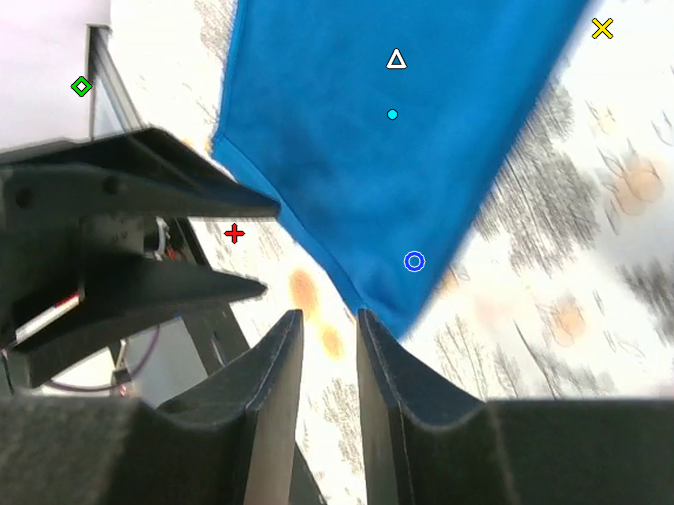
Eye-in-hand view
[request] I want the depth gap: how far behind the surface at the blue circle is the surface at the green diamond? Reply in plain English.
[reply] The additional distance from the camera to the surface at the green diamond, beyond the surface at the blue circle, is 45.1cm.
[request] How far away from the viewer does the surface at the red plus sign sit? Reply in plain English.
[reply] Measured from the camera, the surface at the red plus sign is 40.5cm away.
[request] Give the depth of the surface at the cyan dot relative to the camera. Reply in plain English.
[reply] From the viewpoint of this photo, the surface at the cyan dot is 23.6cm away.
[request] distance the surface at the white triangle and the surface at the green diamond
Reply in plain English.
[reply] The distance from the surface at the white triangle to the surface at the green diamond is 63.3cm.
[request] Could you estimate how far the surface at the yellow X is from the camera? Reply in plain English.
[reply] Measured from the camera, the surface at the yellow X is 15.9cm away.
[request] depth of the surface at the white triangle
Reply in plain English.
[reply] The image puts the surface at the white triangle at a depth of 22.9cm.
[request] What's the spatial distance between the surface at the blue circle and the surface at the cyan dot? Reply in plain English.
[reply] The surface at the blue circle and the surface at the cyan dot are 7.6cm apart.
